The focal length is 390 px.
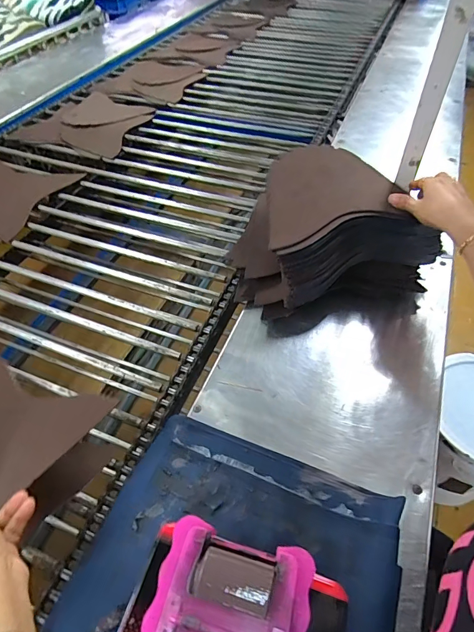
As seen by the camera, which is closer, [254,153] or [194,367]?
[194,367]

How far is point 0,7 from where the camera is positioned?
4.628 ft

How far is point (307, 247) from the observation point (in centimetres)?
52.7

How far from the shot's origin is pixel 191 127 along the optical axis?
1.058 m

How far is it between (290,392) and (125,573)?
0.270 m

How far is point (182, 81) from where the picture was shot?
127.0cm

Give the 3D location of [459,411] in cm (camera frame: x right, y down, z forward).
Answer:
(52.7, 22.6, 91.5)

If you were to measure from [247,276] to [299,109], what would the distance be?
2.460ft

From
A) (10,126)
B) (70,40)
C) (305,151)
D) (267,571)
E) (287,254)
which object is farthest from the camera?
(70,40)

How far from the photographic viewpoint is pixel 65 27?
153.1cm

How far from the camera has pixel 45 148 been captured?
99.0 cm

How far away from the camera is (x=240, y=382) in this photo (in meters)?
0.531

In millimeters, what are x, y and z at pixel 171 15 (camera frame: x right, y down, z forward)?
(-306, -1407, 1799)

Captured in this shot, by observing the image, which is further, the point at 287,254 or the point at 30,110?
the point at 30,110

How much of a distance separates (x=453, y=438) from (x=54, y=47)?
1.873 meters

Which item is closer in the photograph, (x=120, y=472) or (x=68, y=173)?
(x=120, y=472)

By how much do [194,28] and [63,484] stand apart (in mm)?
1792

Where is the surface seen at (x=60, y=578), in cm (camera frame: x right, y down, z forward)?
(-18.4, 27.4, 40.9)

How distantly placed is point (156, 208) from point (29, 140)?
1.566ft

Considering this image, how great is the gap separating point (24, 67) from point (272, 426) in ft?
5.171

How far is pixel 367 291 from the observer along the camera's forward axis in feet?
1.938

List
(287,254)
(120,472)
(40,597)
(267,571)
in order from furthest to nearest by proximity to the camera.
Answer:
(287,254) > (120,472) > (40,597) > (267,571)

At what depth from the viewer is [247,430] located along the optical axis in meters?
0.484
